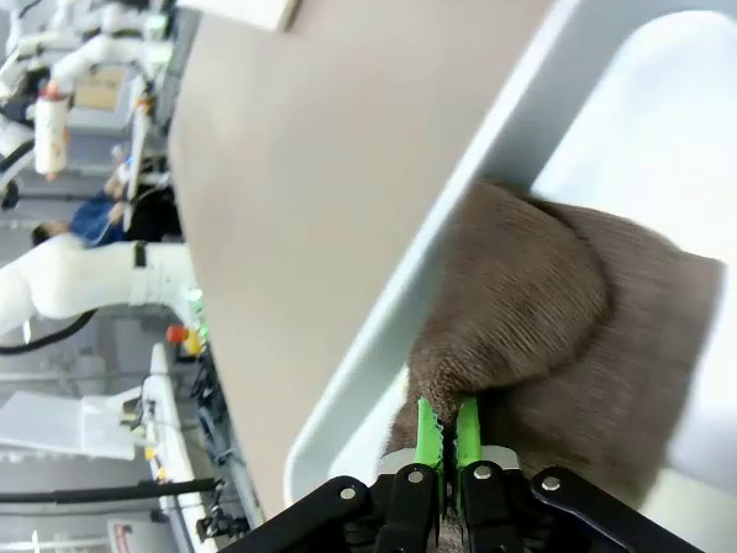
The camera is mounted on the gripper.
distance from camera to the cloth located at (526, 306)?
A: 28 millimetres
B: 59 millimetres
C: 122 millimetres
D: 253 millimetres
Answer: C
What's farther from the viewpoint: the point at (417, 30) or the point at (62, 500)?
A: the point at (417, 30)
B: the point at (62, 500)
Answer: B
Which is the more distant of the point at (551, 121) and the point at (91, 167)?
A: the point at (551, 121)
B: the point at (91, 167)
Answer: B
which is deeper the point at (104, 496) or the point at (277, 432)
A: the point at (104, 496)
B: the point at (277, 432)
Answer: A
Q: distance between the cloth located at (526, 306) and the point at (62, 500)?
A: 699 millimetres
B: 403 millimetres
C: 1215 millimetres
Answer: A
